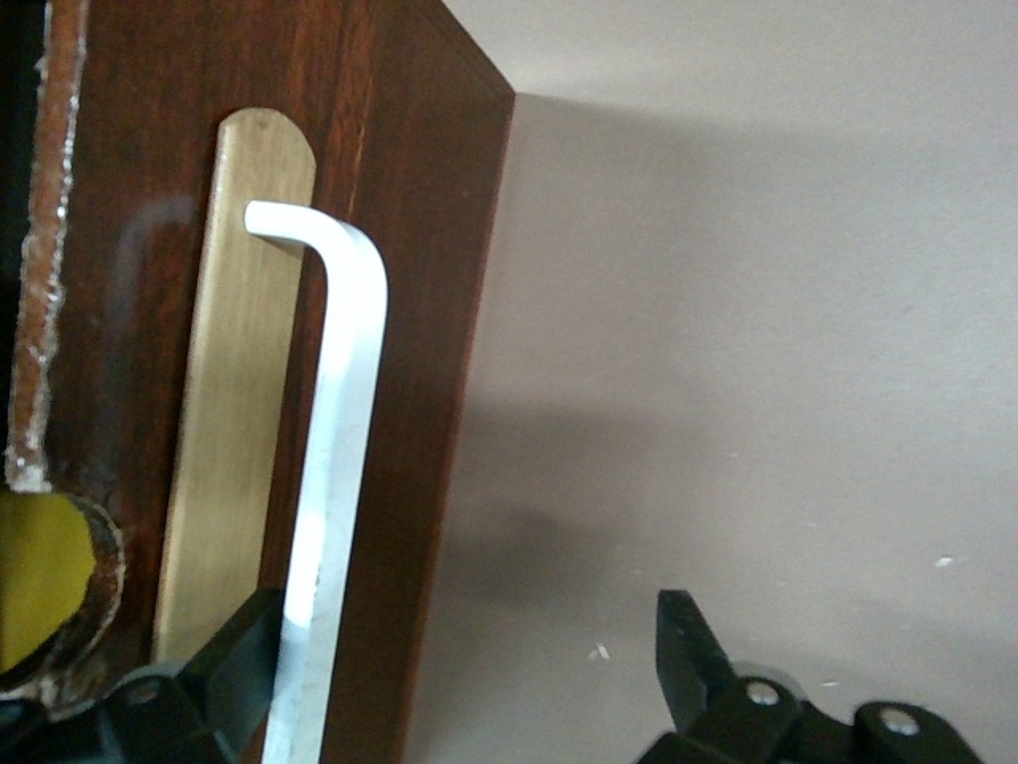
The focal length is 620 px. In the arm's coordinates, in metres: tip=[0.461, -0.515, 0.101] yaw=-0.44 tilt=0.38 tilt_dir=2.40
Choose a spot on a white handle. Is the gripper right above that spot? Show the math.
White handle: pixel (355, 274)
Going straight down, the gripper lands at: (580, 536)
Error right in the image ≈ -0.002 m
Error up in the image ≈ 0.085 m
Image right, in the arm's axes = (cos(yaw), sin(yaw)) = (cos(-0.44), sin(-0.44)) = (0.905, -0.426)
Image up, in the arm's axes = (-sin(yaw), cos(yaw)) = (0.426, 0.905)
Move = error right × image right + error up × image up = -0.002 × (0.905, -0.426) + 0.085 × (0.426, 0.905) = (0.034, 0.078) m
Goal = tip + move = (0.461, -0.515) + (0.034, 0.078) = (0.495, -0.437) m
Length of the move = √(0.034² + 0.078²) = 0.085 m
Lined up (within 0.02 m)? 0.085 ≥ 0.02, so no
